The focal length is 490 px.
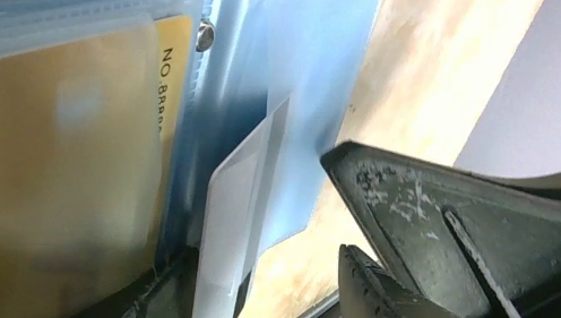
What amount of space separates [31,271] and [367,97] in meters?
0.159

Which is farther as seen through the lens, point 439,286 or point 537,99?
point 537,99

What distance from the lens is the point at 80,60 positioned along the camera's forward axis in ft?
0.264

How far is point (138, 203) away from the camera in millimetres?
111

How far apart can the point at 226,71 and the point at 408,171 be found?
66 millimetres

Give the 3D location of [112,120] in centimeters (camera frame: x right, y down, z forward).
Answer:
(-3.2, -0.7, 9.3)

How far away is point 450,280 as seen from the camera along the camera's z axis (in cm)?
15.3

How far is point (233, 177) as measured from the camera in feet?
0.430

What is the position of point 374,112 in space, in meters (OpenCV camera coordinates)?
(0.045, -0.022, 0.239)

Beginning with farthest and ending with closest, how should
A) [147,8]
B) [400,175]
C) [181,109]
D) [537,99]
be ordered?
[537,99], [400,175], [181,109], [147,8]

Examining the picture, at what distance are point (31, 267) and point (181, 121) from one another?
0.143 feet

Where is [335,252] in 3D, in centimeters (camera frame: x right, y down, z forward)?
(3.2, 5.6, 28.8)

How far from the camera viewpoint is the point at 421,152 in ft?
1.195

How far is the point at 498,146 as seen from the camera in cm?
56.3

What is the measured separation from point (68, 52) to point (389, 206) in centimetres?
10.3

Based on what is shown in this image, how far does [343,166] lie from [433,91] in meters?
0.180

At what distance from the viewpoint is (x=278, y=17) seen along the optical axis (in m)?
0.121

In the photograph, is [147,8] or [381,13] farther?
[381,13]

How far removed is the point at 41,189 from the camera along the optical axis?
0.086 meters

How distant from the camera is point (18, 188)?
0.082 m

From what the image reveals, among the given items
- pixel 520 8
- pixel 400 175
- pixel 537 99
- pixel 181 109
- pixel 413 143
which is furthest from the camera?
pixel 537 99

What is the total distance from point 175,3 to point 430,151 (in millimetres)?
335

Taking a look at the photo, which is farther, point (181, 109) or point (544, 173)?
point (544, 173)
